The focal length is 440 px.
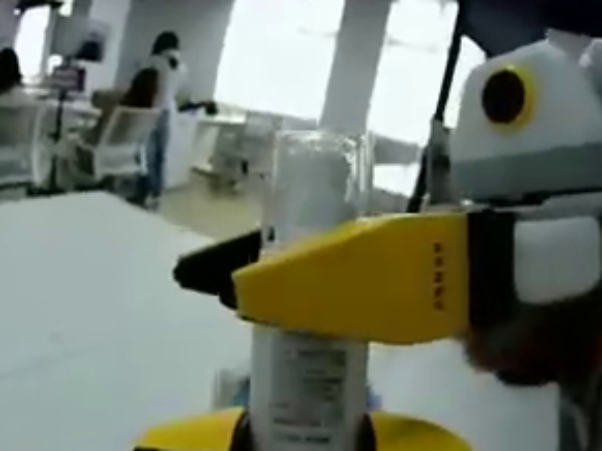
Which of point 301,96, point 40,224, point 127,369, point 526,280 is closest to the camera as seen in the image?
point 526,280

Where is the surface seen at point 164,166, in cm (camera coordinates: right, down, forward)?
(-123.2, -52.2, 377.3)

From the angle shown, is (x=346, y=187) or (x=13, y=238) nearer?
(x=346, y=187)

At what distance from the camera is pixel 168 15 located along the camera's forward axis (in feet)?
18.885

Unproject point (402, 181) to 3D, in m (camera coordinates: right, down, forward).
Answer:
(0.625, -0.270, 2.630)

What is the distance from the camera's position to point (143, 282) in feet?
2.286

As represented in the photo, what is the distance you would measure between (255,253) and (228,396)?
324 millimetres

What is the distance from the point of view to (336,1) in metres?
4.941

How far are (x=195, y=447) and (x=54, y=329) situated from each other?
0.527 m

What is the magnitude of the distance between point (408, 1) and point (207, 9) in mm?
2806

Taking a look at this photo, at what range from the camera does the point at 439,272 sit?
0.085 metres

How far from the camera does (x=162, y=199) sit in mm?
3800

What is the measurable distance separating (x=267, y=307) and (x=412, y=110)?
504.6 cm

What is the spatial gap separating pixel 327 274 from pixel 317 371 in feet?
0.088

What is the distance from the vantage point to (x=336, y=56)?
198.32 inches

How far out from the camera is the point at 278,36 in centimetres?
527.1

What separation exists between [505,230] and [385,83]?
5137 millimetres

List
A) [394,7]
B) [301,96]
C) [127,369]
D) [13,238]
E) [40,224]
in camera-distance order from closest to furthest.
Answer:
1. [127,369]
2. [13,238]
3. [40,224]
4. [394,7]
5. [301,96]

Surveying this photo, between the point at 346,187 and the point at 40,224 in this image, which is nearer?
the point at 346,187

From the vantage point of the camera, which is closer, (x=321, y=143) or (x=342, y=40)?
(x=321, y=143)

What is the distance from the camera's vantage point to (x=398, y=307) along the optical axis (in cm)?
8.3

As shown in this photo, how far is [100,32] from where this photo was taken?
3.265 m

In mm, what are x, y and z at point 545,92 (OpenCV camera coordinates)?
(94, -50, 142)
